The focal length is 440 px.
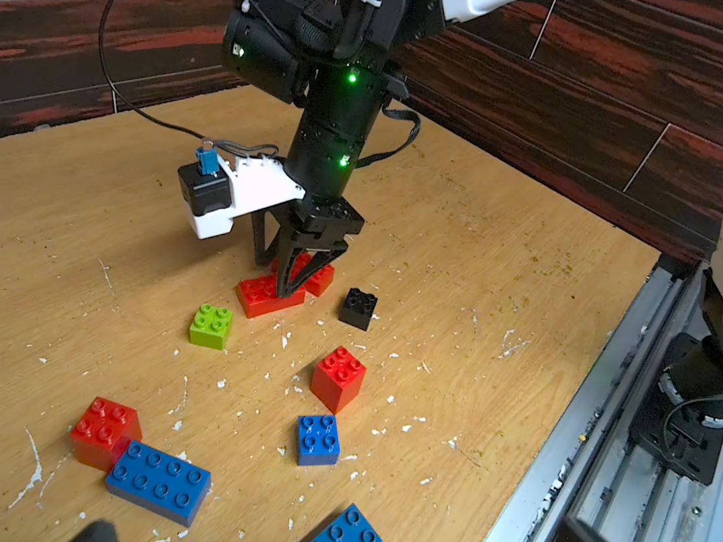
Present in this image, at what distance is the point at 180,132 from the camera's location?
64.2 cm

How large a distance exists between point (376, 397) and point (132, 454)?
8.24 inches

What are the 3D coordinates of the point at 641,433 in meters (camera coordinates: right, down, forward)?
(0.264, 0.146, 0.444)

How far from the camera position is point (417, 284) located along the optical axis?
533 millimetres

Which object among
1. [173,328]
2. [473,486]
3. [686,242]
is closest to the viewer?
[473,486]

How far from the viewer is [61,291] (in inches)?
15.86

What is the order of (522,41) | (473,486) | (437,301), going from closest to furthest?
(473,486) < (437,301) < (522,41)

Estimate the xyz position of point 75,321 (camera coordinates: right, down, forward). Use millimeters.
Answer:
(-262, 43, 384)

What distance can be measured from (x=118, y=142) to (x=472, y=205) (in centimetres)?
51.5

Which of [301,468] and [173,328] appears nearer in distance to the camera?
[301,468]

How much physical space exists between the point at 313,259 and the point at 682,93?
0.599 meters

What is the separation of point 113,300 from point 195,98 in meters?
0.431

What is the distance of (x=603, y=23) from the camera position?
70.4cm

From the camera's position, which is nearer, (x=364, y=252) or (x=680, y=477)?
(x=680, y=477)

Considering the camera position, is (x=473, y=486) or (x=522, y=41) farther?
(x=522, y=41)

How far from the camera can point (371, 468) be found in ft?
1.186

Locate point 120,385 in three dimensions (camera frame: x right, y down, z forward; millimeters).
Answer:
(-202, 91, 353)

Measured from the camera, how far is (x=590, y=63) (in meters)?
0.731

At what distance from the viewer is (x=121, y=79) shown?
0.635 meters

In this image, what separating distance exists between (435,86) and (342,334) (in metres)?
0.632

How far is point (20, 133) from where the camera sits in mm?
556

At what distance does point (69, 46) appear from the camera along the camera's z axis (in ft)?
1.842

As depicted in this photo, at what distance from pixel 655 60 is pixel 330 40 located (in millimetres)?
579
